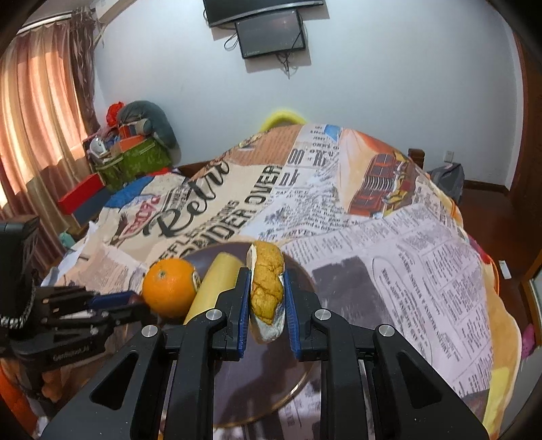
I'd like the distance from the camera to the spot at pixel (167, 101). In mm, please. Tell me briefly.

About 1305 mm from the camera.

Is the spot at pixel (160, 185) at less than 400 mm from the camera? True or false?

False

What's the z-distance of the spot at pixel (310, 263) from the camera, in mm? Answer in a sentence.

It's roughly 214 mm from the lens.

Find the distance between the spot at pixel (204, 225) and the camera. In mm, please. Tell me briefly.

Close to 327 mm.

